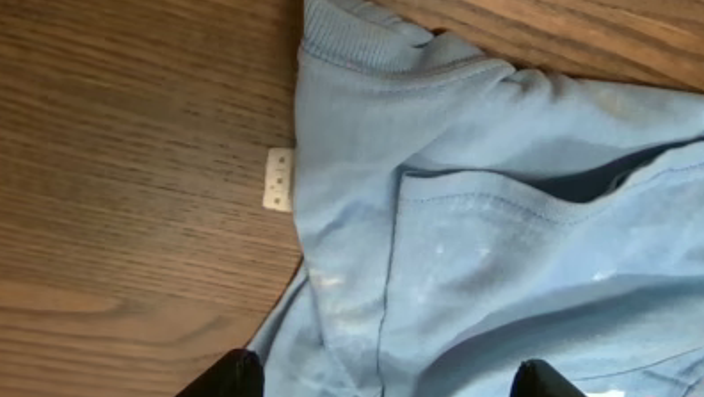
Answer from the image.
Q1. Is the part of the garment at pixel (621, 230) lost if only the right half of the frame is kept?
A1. no

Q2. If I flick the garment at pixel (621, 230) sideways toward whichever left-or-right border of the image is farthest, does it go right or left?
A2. left

